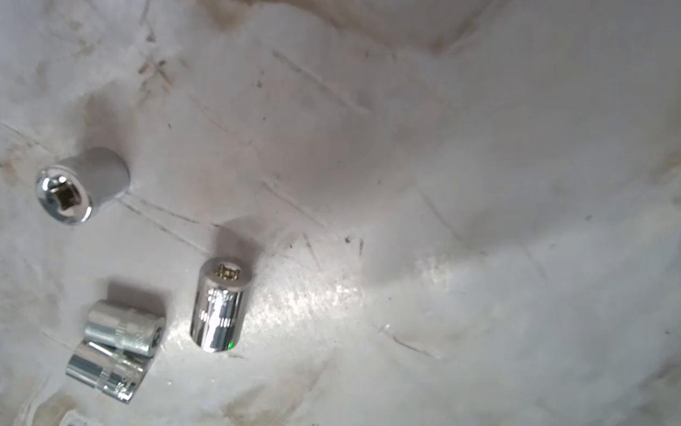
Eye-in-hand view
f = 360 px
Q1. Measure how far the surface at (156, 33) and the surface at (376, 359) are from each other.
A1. 12.3 centimetres.

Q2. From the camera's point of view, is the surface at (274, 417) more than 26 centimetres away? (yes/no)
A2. No.

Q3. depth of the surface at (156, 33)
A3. 9.9 centimetres.

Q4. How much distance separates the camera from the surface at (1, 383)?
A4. 13.9 centimetres.

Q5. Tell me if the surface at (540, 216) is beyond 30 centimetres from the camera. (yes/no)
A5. No.

